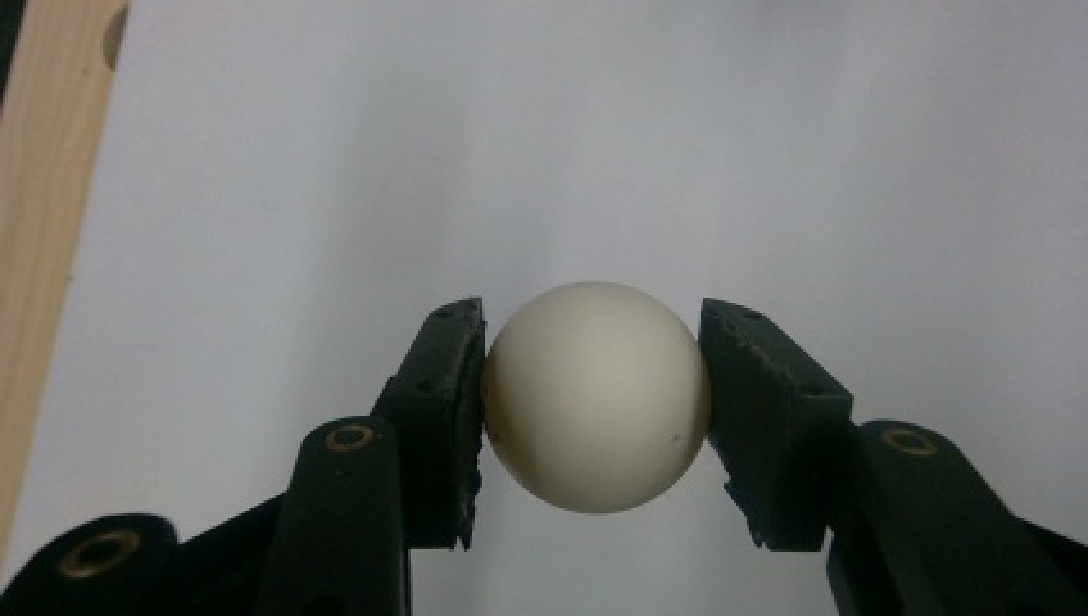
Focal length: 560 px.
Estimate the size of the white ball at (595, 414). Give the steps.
Real size ≈ 3.5 cm
Endpoints: (595, 283), (595, 512)
Size in the image = 512 - 283 = 229 px
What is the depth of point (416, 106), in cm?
29.3
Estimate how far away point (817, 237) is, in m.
0.26
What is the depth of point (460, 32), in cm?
29.4
